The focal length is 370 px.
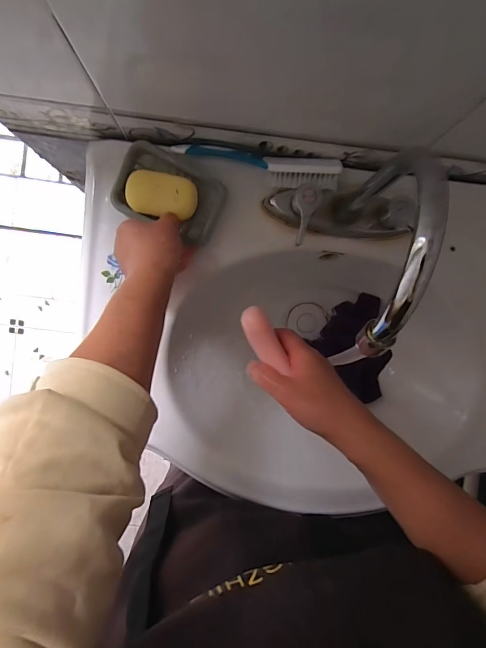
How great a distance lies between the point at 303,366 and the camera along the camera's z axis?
0.333m

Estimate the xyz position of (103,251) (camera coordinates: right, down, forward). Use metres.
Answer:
(-0.162, -0.084, 0.437)

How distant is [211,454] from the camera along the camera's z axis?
0.450 m

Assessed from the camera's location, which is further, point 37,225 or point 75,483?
point 37,225

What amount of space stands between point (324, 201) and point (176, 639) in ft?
1.307

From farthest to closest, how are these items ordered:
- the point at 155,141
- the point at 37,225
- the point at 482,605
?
the point at 37,225, the point at 155,141, the point at 482,605

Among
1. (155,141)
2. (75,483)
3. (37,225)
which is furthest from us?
(37,225)

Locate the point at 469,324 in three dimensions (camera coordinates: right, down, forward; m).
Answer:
(0.275, 0.001, 0.456)

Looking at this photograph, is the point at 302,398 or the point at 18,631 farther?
the point at 302,398

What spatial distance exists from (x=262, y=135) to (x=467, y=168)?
0.228m

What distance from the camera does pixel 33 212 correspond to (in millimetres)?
1157

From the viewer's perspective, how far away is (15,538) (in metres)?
0.176

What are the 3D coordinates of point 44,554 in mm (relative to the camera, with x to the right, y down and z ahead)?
(-94, 109, 178)

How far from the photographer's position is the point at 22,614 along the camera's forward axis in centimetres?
16.5

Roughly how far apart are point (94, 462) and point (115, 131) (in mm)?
362

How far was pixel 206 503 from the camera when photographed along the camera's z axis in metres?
0.439

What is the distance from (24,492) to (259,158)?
0.368 meters

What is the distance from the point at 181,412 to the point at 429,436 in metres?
0.321

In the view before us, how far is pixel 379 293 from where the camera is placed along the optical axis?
1.762 ft

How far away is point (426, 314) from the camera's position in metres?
0.496

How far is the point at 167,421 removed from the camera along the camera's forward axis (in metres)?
0.447

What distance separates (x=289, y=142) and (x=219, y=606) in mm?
416

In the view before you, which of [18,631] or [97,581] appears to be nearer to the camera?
[18,631]
